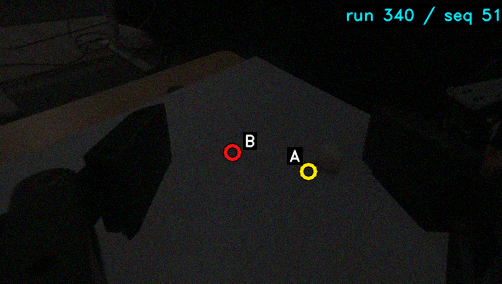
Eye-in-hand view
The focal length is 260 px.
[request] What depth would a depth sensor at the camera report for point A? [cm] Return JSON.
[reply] {"result_cm": 40.4}
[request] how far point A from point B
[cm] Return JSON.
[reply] {"result_cm": 12.2}
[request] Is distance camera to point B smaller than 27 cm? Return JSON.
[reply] {"result": false}
